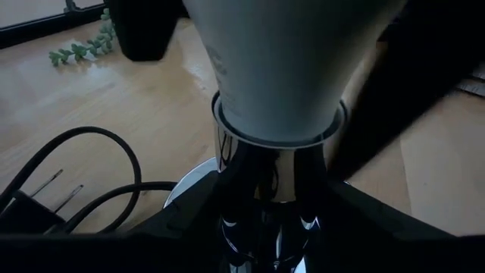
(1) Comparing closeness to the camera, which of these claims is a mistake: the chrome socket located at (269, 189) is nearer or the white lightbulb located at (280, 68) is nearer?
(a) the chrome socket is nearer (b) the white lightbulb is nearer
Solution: a
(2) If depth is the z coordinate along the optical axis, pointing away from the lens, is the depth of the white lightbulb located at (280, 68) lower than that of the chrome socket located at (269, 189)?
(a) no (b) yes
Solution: b
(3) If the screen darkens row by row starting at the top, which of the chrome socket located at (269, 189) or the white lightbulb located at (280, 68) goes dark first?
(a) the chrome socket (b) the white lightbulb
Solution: b
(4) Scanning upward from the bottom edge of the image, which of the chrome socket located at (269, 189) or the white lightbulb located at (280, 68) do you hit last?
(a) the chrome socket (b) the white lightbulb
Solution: b
